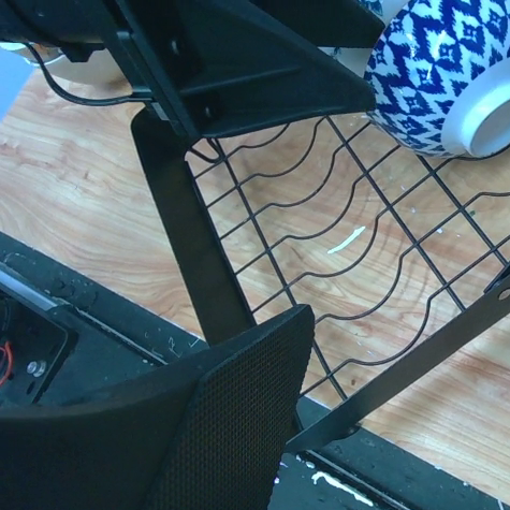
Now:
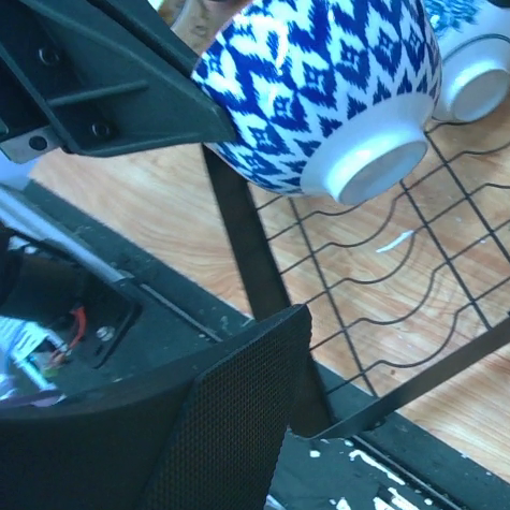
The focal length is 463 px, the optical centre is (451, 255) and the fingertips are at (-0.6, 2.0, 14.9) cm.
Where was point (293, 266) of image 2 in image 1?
[247, 267]
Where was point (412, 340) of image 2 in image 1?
[372, 346]
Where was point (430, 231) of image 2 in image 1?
[394, 213]
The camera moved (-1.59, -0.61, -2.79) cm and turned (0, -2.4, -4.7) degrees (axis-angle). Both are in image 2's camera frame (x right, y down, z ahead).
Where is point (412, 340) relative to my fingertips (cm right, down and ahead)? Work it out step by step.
In image 1: (372, 346)
Lens distortion: small
Without the rotation = (372, 346) rotated by (0, 2.4, 4.7) degrees = (385, 339)
Disparity in x = 385 − 412 = -27 px
Pixels from centre = 385 − 451 = -66 px
Depth = (focal length × move right − pixels from centre × move ahead) / disparity = (463 × (-1.59) − (-66) × (-2.79)) / (-27) = (-736.17 − 184.14) / (-27) = -920.31 / (-27) = 34.1 cm
Right of the camera = (x − centre x) × depth / focal length = (412 − 451) × 34.1 / 463 = -2.9 cm
Down from the camera = (y − centre y) × depth / focal length = (340 − 255) × 34.1 / 463 = 6.3 cm
Offset = (right, down, depth) − fingertips = (-2.9, 6.3, 34.1) − (-0.6, 2.0, 14.9) = (-2.3, 4.3, 19.2) cm
Would closing now pinch that exact spot? no
